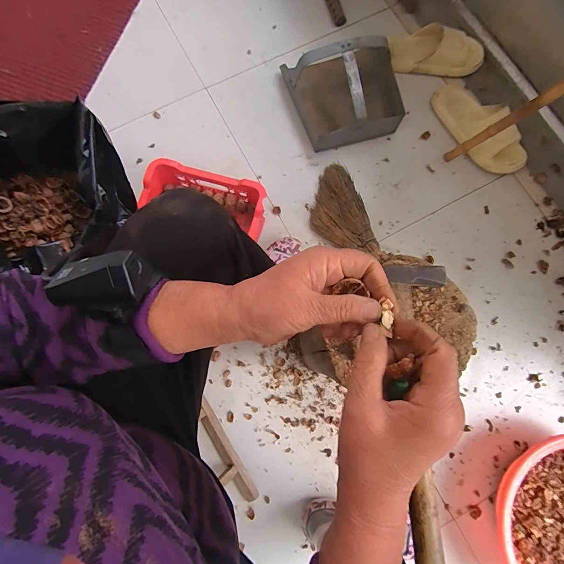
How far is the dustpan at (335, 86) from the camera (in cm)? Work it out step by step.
Edge pixels: (293, 104), (395, 77)
Physical size parallel to the image plane ≈ 26.8 cm
Size in the image = √((395 - 293)² + (104 - 77)²) = 106 px
Focal length ≈ 320 px
Depth = focal length · physical size / size in the image = 320 · 26.8 / 106 = 80.9 cm
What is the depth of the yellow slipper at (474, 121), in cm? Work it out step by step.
Edge pixels: (449, 83), (519, 170)
Physical size parallel to the image plane ≈ 28.9 cm
Size in the image = √((519 - 449)² + (170 - 83)²) = 112 px
Depth = focal length · physical size / size in the image = 320 · 28.9 / 112 = 82.6 cm
